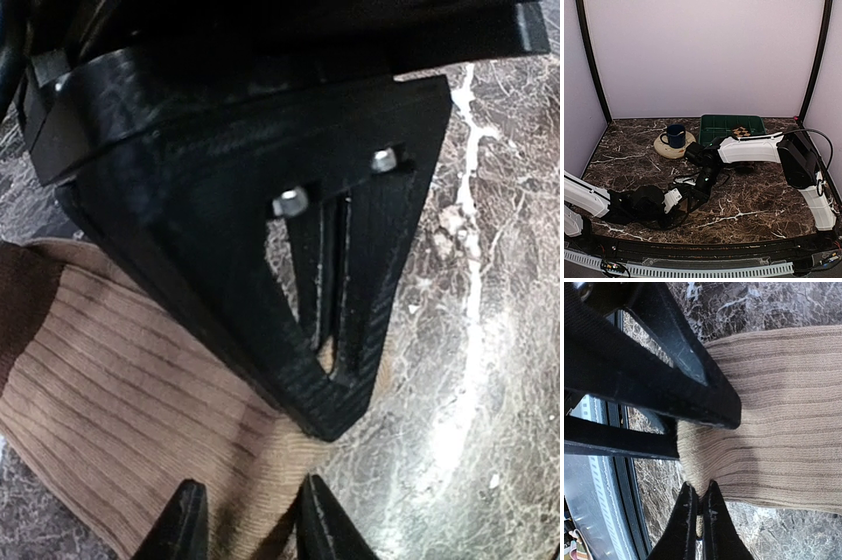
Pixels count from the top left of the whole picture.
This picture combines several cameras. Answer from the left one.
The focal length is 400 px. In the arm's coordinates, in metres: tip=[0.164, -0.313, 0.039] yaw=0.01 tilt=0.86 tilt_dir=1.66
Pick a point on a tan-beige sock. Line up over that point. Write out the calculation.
Tan-beige sock: pixel (100, 397)
Going straight down, the gripper lands at: (251, 493)
Error right in the image ≈ -0.052 m
Error up in the image ≈ 0.029 m
Image right, in the arm's axes = (cos(yaw), sin(yaw)) = (cos(0.01), sin(0.01)) = (1.000, 0.010)
Image up, in the arm's axes = (-sin(yaw), cos(yaw)) = (-0.010, 1.000)
Move = error right × image right + error up × image up = -0.052 × (1.000, 0.010) + 0.029 × (-0.010, 1.000) = (-0.052, 0.028) m
Goal = tip + move = (0.164, -0.313) + (-0.052, 0.028) = (0.112, -0.285) m
Length of the move = √((-0.052)² + 0.028²) = 0.059 m
Lined up before the move (within 0.02 m)? 0.059 ≥ 0.02, so no
